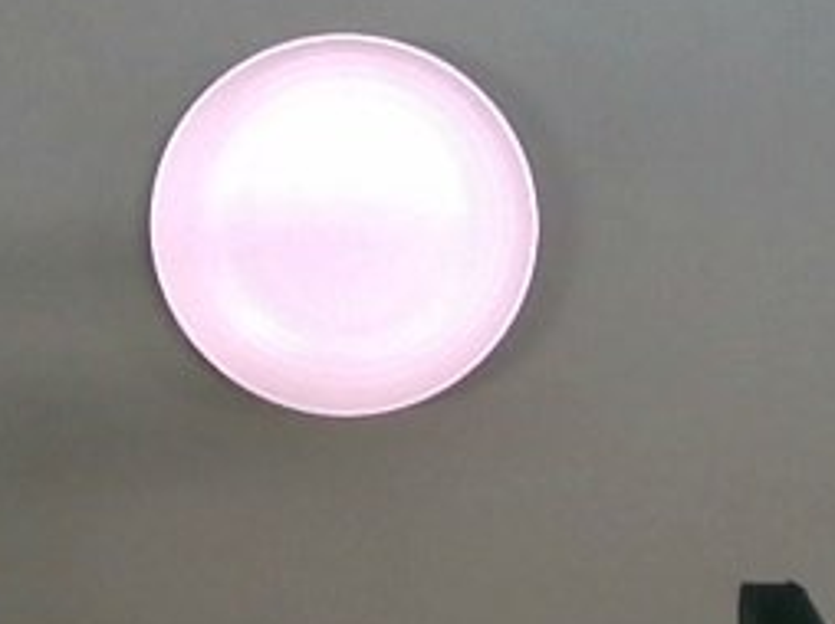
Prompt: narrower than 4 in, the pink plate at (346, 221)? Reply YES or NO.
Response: NO

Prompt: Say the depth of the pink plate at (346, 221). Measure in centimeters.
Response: 66.3

